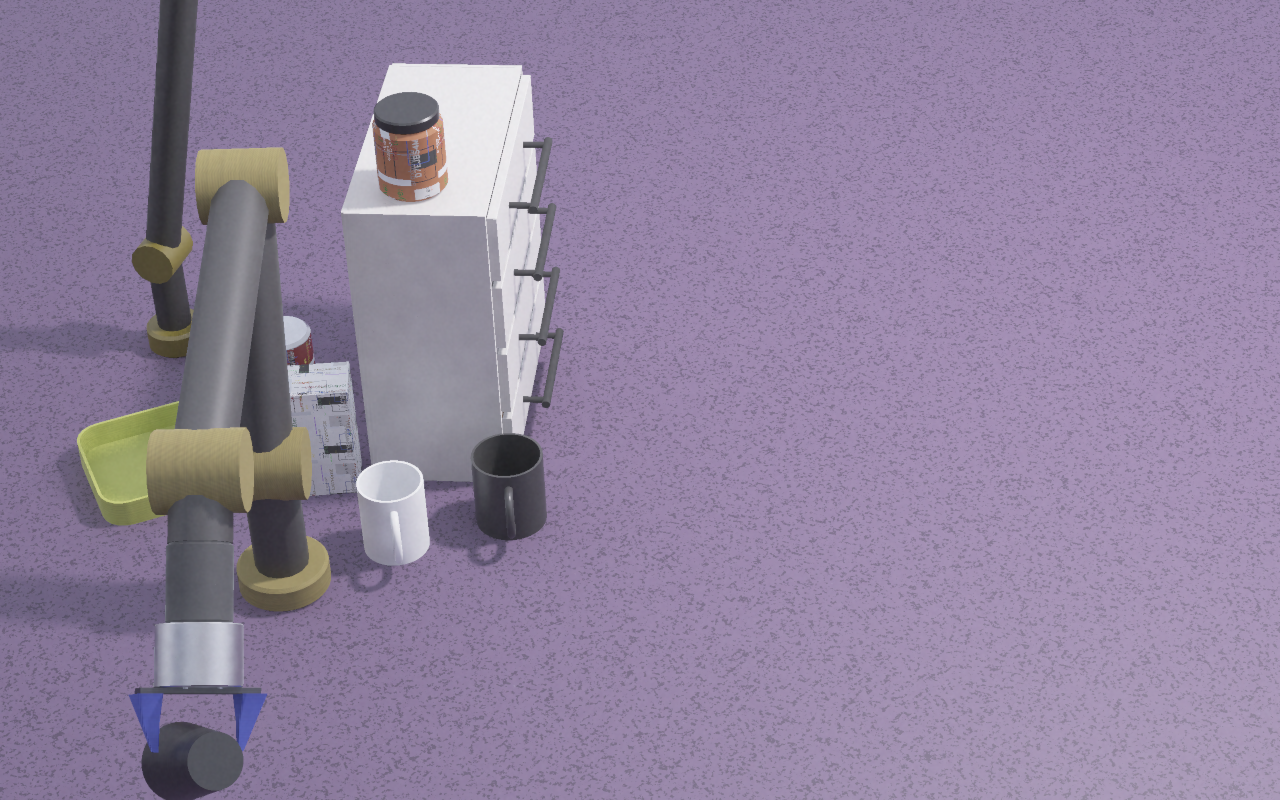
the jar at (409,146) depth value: 2.8 m
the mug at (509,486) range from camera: 2.9 m
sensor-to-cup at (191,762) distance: 2.3 m
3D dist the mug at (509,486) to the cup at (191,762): 0.7 m
